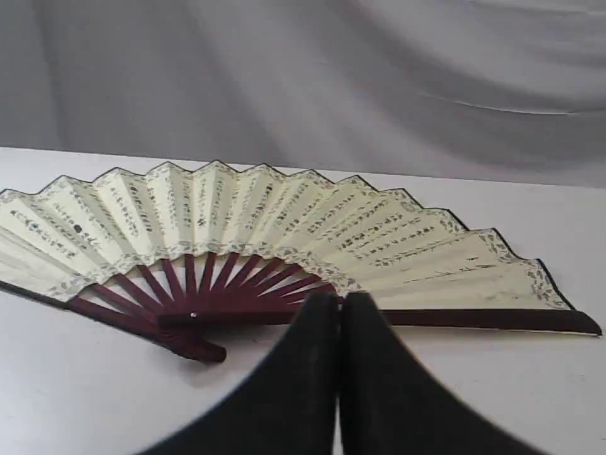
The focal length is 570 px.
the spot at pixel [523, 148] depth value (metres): 1.4
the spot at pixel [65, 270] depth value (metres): 0.5
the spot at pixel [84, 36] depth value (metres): 1.4
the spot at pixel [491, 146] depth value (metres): 1.4
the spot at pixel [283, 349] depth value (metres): 0.1
